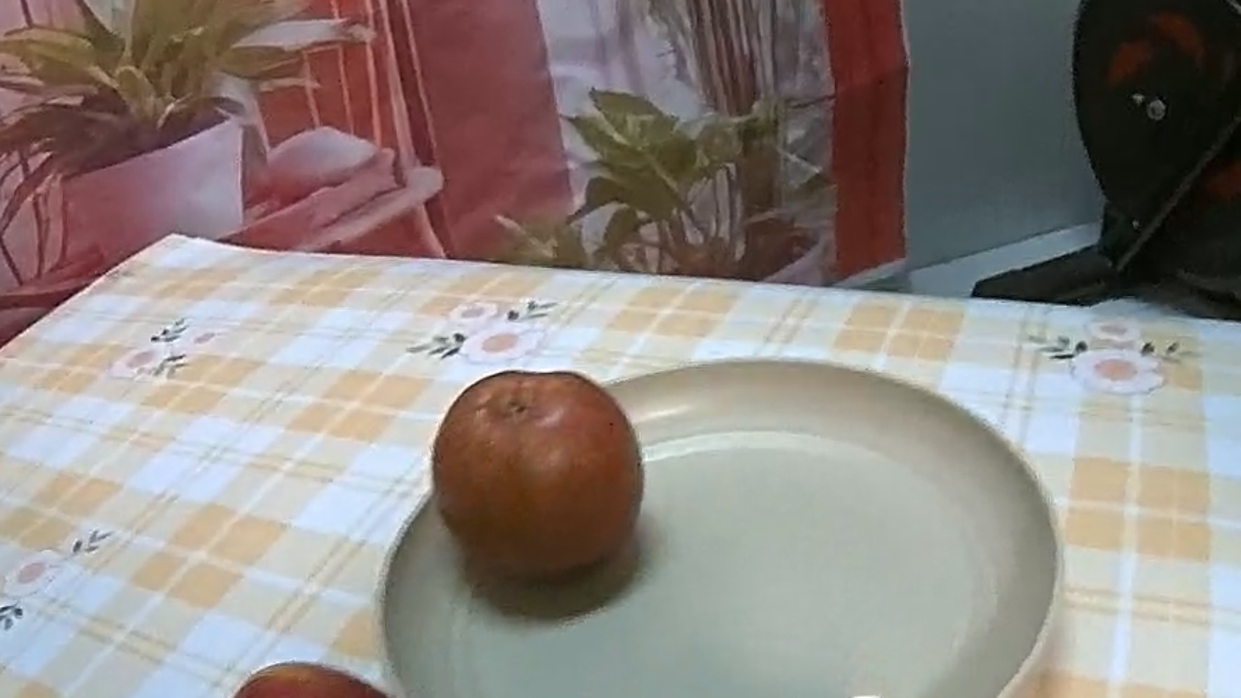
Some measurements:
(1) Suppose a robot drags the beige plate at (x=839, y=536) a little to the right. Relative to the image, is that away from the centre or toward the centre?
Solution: away from the centre
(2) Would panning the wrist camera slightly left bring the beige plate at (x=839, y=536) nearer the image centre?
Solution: no
